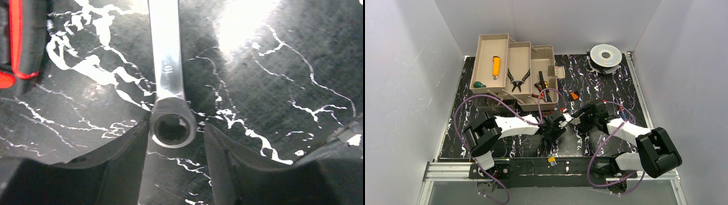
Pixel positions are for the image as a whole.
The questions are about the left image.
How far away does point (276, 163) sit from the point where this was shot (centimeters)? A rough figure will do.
roughly 7 centimeters
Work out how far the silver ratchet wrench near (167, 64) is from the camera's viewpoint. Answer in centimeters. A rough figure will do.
roughly 12 centimeters
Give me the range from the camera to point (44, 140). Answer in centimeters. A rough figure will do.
roughly 16 centimeters
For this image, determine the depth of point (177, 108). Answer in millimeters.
roughly 132 millimeters
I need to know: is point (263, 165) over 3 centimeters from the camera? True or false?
true
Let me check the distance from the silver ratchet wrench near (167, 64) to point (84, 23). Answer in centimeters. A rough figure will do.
roughly 6 centimeters
